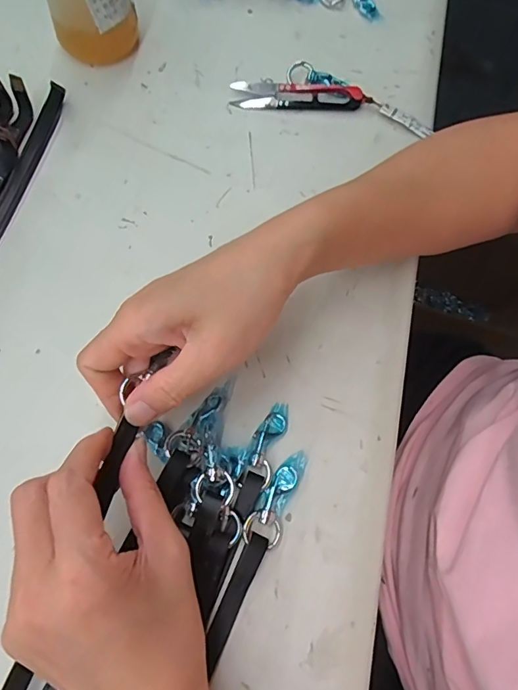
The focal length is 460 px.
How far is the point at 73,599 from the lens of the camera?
178mm

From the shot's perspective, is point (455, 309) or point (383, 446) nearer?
point (383, 446)

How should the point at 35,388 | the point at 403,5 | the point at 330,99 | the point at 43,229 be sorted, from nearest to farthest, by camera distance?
the point at 35,388, the point at 43,229, the point at 330,99, the point at 403,5

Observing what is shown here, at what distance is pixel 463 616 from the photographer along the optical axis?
0.891ft

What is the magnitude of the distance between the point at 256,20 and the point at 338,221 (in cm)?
27.8

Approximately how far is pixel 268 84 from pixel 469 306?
0.910 meters

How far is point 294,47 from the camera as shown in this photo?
0.405 metres

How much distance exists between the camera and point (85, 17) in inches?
13.95

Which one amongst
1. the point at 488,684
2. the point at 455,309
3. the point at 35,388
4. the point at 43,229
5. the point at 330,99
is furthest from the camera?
the point at 455,309

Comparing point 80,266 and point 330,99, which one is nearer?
point 80,266

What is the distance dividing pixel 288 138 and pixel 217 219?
0.095 metres

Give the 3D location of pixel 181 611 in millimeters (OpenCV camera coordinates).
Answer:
(-36, 123, 213)

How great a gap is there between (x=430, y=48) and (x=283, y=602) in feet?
1.471

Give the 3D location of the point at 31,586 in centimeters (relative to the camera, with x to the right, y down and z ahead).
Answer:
(-9.3, 9.8, 18.8)

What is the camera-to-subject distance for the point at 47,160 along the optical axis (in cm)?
35.6

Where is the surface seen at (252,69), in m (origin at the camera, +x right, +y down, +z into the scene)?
(-0.006, -0.233, 0.391)

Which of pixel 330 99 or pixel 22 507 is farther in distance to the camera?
pixel 330 99

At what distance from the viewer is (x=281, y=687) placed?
247 millimetres

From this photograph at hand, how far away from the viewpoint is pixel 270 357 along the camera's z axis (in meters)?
0.307

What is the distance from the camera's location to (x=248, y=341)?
0.231 m

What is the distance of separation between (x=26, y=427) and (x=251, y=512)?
0.150 metres

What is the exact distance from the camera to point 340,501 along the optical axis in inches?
11.01

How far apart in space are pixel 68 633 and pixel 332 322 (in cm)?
22.6
